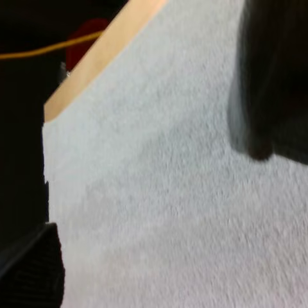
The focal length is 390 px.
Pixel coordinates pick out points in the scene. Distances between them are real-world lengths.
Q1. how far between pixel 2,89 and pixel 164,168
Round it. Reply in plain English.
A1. About 36 inches apart.

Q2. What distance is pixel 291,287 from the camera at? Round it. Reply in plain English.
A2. It's roughly 11 inches from the lens.

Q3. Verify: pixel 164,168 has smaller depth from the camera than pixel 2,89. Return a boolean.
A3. true

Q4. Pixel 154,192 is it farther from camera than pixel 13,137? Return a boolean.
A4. false

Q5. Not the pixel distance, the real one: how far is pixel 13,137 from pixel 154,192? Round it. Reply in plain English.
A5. Estimated: 34 inches.

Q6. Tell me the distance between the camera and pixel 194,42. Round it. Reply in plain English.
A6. Its depth is about 16 inches.

